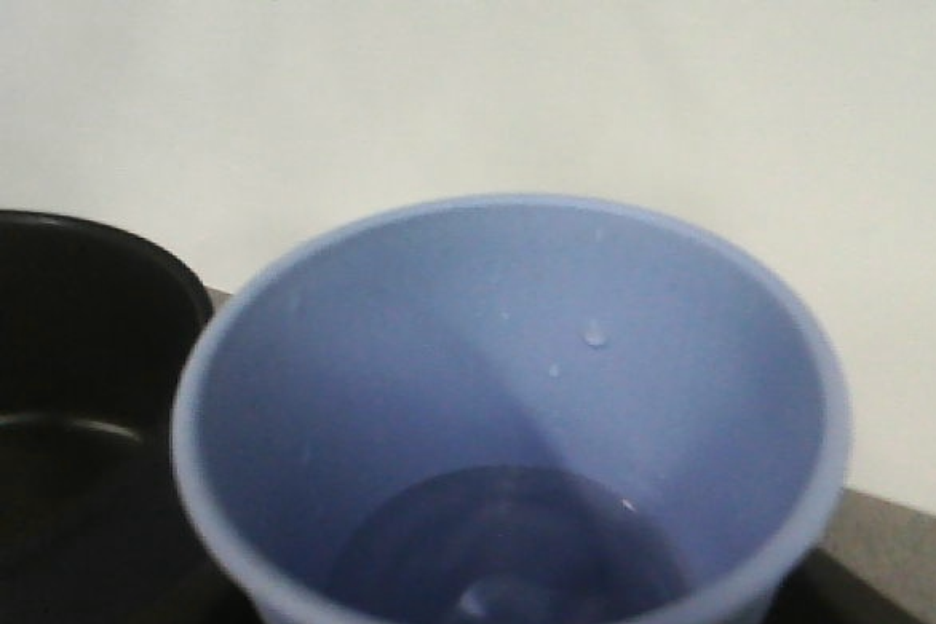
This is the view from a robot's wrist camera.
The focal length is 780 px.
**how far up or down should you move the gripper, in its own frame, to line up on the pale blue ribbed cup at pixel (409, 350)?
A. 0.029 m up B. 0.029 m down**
A. 0.029 m up

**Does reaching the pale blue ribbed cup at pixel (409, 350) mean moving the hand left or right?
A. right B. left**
B. left

